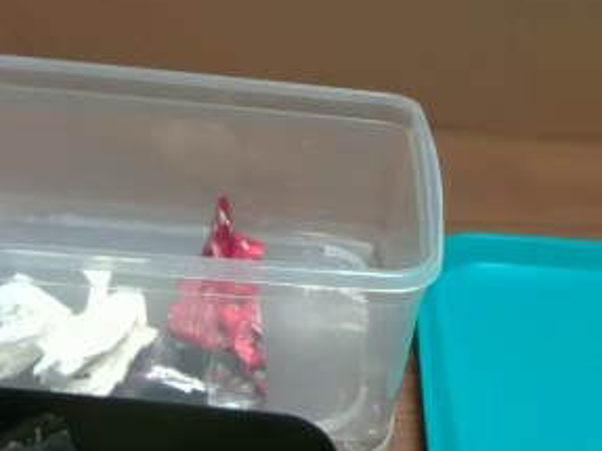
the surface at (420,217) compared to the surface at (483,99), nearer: The surface at (420,217).
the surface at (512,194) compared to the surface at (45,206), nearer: The surface at (45,206).
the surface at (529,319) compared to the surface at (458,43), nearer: The surface at (529,319).
